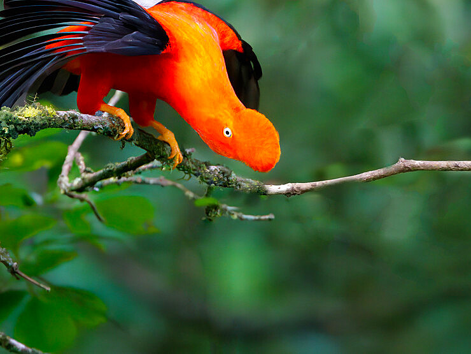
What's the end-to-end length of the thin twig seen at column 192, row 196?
~16 cm
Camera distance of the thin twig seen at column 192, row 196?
~80 cm
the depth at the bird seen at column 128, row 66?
~63 cm
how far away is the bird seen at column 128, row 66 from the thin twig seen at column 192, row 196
~20 cm
